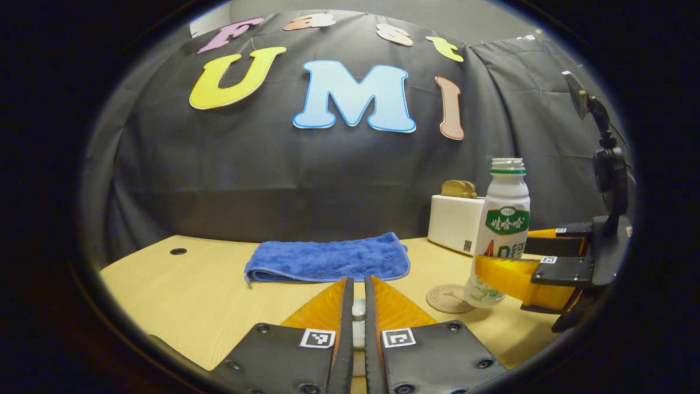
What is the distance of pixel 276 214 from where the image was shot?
564 millimetres

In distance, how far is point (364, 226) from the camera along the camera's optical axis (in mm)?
626

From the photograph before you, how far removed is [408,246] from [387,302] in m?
0.527

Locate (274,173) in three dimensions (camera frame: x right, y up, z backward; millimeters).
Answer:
(-233, 82, -548)

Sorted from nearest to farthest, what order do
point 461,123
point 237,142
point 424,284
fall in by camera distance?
point 424,284
point 237,142
point 461,123

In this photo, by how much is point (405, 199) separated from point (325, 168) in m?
0.297

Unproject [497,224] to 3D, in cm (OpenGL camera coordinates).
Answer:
(15.3, -3.2, -15.0)

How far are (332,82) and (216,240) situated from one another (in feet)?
2.453

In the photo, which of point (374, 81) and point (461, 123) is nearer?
point (374, 81)

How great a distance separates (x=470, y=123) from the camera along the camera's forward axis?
0.640 m

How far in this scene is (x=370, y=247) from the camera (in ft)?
1.570

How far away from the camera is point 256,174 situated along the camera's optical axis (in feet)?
1.761

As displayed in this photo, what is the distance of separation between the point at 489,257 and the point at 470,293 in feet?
0.220

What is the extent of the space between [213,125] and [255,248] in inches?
19.41

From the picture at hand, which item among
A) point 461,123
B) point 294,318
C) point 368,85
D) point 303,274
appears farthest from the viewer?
point 461,123

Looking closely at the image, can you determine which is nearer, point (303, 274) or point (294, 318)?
point (294, 318)

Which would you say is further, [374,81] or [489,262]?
[374,81]

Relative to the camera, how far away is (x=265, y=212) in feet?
1.823

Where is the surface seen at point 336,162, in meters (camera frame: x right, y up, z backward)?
(-0.043, 0.121, -0.580)

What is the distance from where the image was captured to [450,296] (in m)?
0.247

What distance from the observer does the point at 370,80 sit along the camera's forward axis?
1.842 ft

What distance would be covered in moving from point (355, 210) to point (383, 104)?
1.399 ft

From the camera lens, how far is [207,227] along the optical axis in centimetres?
51.8
